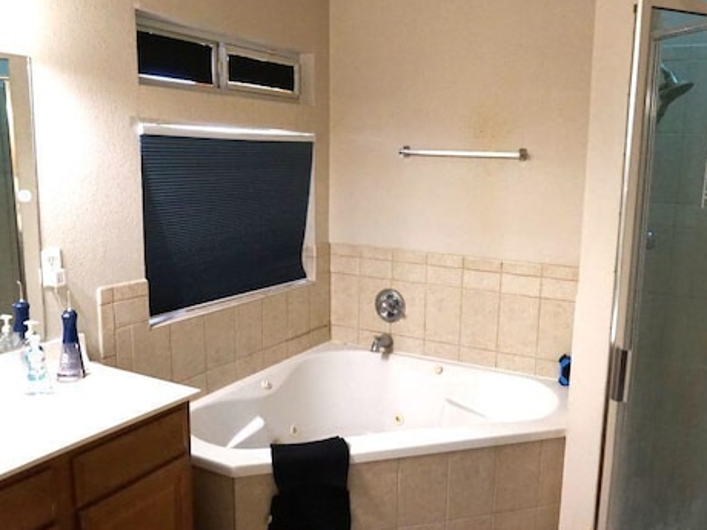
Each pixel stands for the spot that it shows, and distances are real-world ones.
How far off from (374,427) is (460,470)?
37.9 inches

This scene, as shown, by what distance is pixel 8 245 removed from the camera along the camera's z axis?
2.02 m

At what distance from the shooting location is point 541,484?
2504mm

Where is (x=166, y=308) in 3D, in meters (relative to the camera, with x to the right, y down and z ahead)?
(-0.81, 0.19, 2.70)

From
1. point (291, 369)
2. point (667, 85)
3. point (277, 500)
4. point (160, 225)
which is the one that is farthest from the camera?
point (291, 369)

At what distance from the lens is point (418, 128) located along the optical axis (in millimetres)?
3229

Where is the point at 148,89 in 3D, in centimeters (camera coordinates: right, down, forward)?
(-81, -69, 243)

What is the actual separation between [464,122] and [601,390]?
4.99 feet

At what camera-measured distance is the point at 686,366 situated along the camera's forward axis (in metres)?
1.97

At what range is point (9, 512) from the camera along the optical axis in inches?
56.7

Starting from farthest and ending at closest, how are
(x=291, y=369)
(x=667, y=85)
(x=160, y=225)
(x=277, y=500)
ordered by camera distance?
(x=291, y=369)
(x=160, y=225)
(x=277, y=500)
(x=667, y=85)

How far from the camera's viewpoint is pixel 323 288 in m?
3.56

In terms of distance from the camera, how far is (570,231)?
2901 millimetres

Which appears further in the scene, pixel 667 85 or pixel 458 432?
pixel 458 432

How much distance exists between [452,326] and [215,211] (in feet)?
4.49

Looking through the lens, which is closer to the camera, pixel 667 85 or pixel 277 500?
pixel 667 85

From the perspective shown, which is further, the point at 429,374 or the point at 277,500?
the point at 429,374

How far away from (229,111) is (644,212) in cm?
190

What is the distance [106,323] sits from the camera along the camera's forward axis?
2.33 metres

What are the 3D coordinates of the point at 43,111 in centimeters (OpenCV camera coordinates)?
(-103, -51, 207)

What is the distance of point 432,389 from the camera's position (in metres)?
3.23

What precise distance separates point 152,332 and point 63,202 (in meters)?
0.64

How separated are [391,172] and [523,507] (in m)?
1.80
